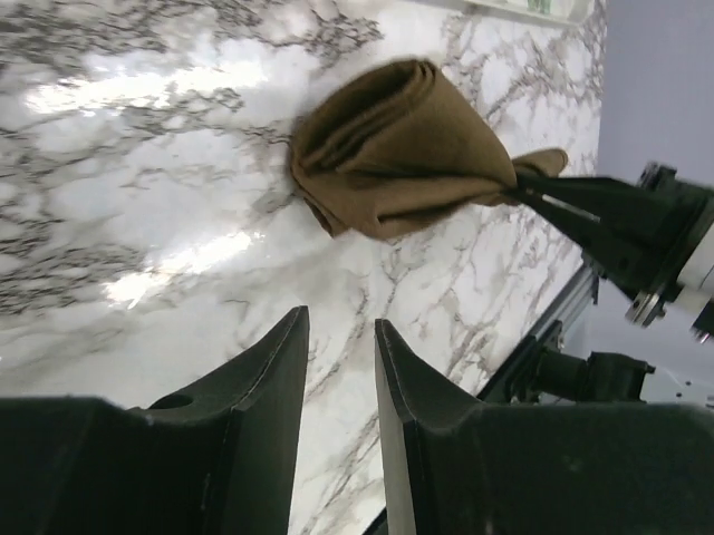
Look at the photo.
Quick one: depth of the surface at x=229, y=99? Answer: 8 inches
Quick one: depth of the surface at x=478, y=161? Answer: 10 inches
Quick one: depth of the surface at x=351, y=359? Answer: 12 inches
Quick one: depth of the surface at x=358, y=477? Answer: 14 inches
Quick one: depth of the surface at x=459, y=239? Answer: 16 inches
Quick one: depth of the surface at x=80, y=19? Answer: 6 inches
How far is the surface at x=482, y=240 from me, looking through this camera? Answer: 18 inches
